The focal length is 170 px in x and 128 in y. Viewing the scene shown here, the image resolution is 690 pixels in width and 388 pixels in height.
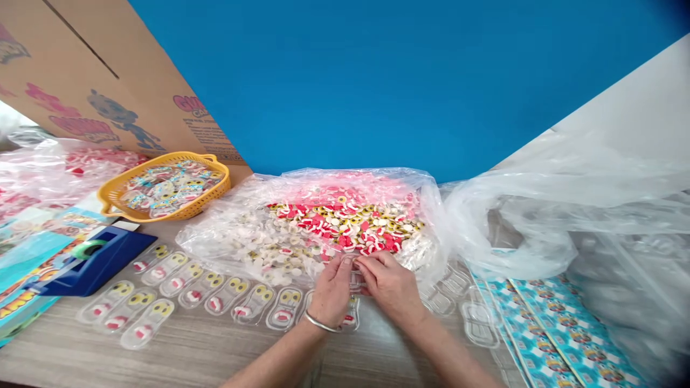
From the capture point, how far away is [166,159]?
45.7 centimetres

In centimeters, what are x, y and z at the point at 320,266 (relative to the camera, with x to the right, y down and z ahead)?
(-4.0, 20.4, 35.5)

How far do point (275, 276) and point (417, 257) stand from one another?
299 mm

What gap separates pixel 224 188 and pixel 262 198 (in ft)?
0.346

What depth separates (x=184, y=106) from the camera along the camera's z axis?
0.385m

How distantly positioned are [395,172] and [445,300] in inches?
14.06

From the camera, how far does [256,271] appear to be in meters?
0.348

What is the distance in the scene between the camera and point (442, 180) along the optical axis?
0.655m

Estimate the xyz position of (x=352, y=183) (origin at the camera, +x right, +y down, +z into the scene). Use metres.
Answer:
(0.030, -0.033, 0.407)

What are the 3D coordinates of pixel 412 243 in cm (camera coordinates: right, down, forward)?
(16.0, 14.7, 37.1)

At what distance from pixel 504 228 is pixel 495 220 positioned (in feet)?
0.111

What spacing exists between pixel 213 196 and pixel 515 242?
78.0 centimetres

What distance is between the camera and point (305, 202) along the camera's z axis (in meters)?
0.425

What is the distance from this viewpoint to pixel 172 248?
37.9cm

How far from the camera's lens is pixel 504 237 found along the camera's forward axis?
0.441 m

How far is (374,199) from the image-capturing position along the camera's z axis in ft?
1.355

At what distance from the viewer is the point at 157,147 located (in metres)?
0.512

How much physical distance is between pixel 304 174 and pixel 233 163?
1.074 ft
